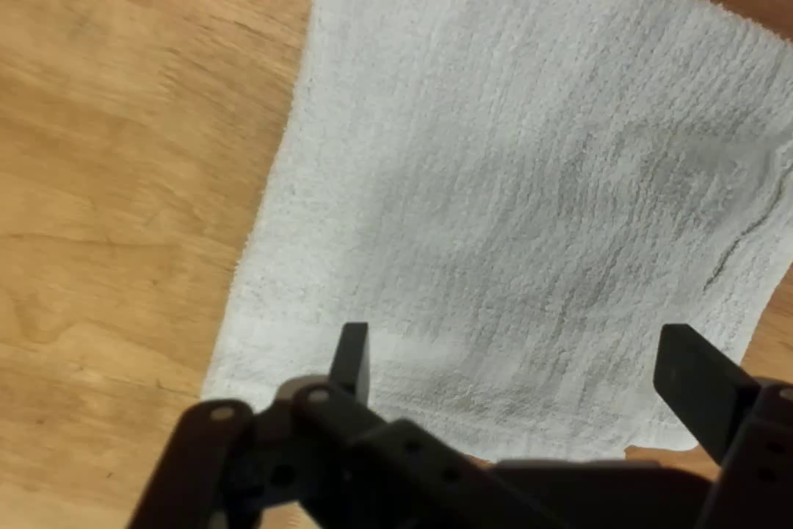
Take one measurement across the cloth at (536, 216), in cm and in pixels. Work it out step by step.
True size ≈ 22.7 cm
Opposite edges: (276, 160), (786, 270)
Size in the image = √((786 − 276)² + (270 − 160)²) = 522 px
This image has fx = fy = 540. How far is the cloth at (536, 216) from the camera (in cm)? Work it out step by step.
Depth = focal length × true size / size in the image = 540 × 22.7 / 522 = 23.5 cm
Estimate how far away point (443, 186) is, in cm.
21.9
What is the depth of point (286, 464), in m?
0.112
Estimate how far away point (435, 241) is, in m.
0.228
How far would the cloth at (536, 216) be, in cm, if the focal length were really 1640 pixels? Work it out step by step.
Depth = focal length × true size / size in the image = 1640 × 22.7 / 522 = 71.3 cm
